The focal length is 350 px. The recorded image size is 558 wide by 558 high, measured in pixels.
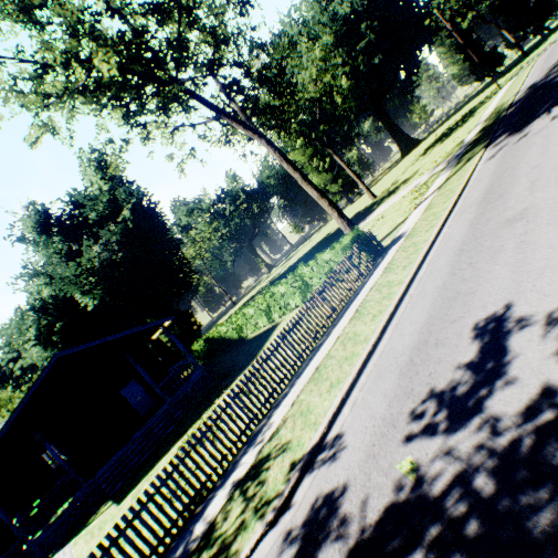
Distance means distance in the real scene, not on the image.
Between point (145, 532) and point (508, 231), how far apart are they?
12399mm

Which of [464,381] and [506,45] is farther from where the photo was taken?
[506,45]

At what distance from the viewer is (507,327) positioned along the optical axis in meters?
5.73

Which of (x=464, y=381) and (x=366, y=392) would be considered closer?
(x=464, y=381)

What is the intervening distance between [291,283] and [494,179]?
10381 millimetres

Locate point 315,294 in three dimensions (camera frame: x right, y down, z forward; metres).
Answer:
(1.38, 0.54, 13.32)

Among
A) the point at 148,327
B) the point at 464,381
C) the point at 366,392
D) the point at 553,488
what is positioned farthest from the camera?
the point at 148,327

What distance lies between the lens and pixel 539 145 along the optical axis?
12.2 metres

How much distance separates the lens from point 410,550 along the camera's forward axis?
4047 mm

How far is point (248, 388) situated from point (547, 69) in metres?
33.1

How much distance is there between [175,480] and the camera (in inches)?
349

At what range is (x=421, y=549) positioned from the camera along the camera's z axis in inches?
156

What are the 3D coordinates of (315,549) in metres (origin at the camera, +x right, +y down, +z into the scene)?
(0.50, 3.67, 5.07)

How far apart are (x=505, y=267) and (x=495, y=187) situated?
6.32m

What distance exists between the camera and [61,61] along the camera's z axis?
15.2 metres

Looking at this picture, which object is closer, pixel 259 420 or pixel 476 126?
pixel 259 420

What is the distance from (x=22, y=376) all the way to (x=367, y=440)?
321 ft

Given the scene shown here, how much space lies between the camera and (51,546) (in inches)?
621

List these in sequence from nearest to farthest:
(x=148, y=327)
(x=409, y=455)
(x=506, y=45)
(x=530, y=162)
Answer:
1. (x=409, y=455)
2. (x=530, y=162)
3. (x=148, y=327)
4. (x=506, y=45)

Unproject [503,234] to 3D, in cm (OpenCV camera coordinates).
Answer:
(553, -111, 858)

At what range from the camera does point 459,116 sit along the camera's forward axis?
178ft

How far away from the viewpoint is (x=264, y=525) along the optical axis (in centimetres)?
620

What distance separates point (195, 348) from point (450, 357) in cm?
2814
